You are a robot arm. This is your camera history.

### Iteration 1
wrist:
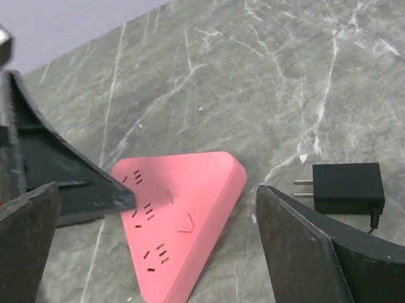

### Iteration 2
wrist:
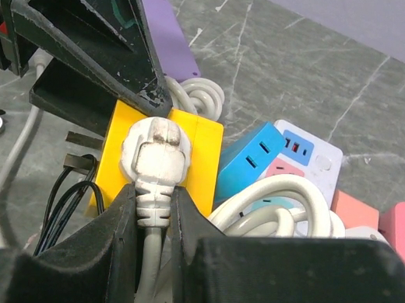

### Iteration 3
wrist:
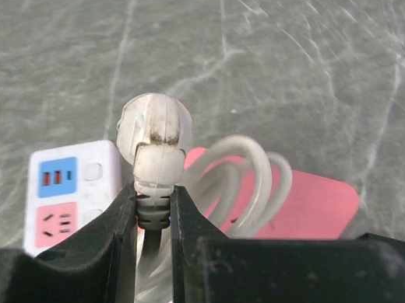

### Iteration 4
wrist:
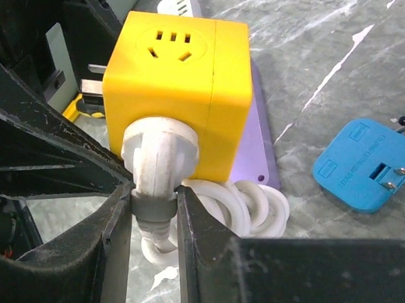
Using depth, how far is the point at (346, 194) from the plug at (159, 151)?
The distance is about 189 millimetres.

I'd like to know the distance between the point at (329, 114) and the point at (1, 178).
It comes to 267 millimetres.

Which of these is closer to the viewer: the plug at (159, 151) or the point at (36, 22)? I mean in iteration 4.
The plug at (159, 151).

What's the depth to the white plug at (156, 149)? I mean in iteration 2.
The camera is 130 millimetres from the white plug at (156, 149).

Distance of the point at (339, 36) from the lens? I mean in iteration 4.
Somewhere near 336 millimetres.

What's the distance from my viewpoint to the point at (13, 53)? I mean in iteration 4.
Depth: 158 millimetres.

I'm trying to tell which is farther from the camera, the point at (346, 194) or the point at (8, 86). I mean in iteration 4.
The point at (346, 194) is the farther one.

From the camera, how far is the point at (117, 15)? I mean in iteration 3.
Close to 408 millimetres.

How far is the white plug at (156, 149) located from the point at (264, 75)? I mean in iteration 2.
Roughly 358 millimetres in a straight line.

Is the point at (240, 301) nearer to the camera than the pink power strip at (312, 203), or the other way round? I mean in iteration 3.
the point at (240, 301)

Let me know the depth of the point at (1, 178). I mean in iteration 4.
Somewhere near 158 millimetres.

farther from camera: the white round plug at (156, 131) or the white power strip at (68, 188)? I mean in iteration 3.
The white power strip is further.

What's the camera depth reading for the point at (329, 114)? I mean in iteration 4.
Roughly 314 millimetres.

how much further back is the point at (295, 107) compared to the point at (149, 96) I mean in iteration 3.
Close to 201 millimetres.

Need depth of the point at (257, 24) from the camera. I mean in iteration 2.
Its depth is about 528 millimetres.

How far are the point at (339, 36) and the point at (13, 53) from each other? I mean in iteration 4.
Around 293 millimetres.

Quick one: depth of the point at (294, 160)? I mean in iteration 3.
316 millimetres.

